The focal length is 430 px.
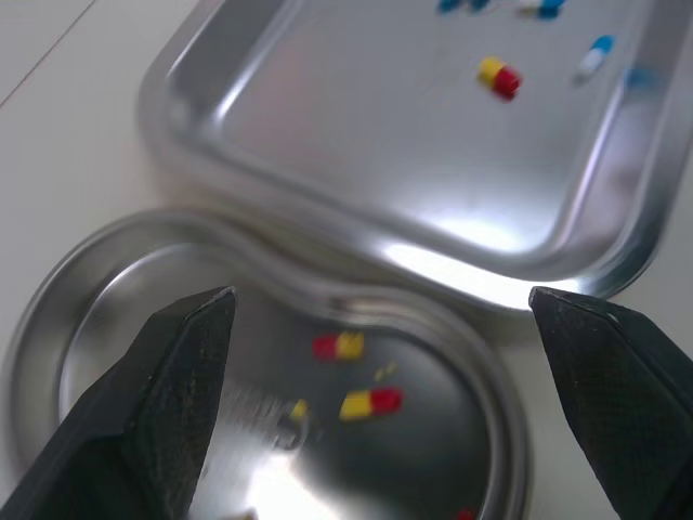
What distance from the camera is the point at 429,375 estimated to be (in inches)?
5.69

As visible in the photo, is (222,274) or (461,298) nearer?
(461,298)

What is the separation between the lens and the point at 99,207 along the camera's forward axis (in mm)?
191

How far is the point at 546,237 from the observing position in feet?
0.54

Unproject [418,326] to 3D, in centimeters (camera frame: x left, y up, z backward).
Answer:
(-2.3, -2.4, -14.8)

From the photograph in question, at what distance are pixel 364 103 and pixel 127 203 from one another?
0.388 feet

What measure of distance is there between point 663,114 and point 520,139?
51 millimetres

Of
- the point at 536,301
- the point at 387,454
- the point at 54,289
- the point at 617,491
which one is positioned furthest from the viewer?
the point at 54,289

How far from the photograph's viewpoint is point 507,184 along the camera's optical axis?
6.96 inches

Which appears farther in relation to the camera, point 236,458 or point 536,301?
point 236,458

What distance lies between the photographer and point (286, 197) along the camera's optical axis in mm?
165

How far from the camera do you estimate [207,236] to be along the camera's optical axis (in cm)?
17.2

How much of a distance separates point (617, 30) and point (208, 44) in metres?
0.19

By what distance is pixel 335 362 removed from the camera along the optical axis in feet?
0.50

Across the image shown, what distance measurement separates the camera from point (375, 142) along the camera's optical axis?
192mm

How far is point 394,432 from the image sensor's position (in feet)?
0.47

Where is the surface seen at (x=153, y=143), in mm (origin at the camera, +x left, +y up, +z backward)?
(94, 53, -198)

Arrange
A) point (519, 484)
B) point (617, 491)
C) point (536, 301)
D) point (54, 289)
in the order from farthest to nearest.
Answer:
point (54, 289) → point (519, 484) → point (536, 301) → point (617, 491)

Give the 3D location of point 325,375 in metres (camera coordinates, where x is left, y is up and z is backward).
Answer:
(0.010, -0.042, -0.153)

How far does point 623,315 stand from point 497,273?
69mm

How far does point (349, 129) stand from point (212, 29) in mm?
81

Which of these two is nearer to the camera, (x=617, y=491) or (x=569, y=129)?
(x=617, y=491)

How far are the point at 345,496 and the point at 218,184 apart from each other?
126mm
